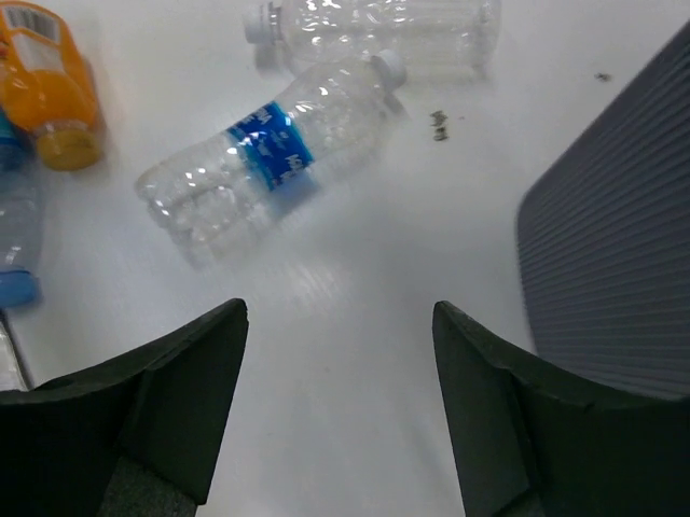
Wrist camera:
Should the end effector go left or right so it's aligned with the orange bottle? Tell me briefly.
Left, judging by the image.
How much space is there between your fingertips and the white cap at (386,61)? Tell me briefly.
Estimated at 25.5 cm.
how far ahead along the gripper direction is the orange bottle
Tell me briefly.
Approximately 21.1 cm.
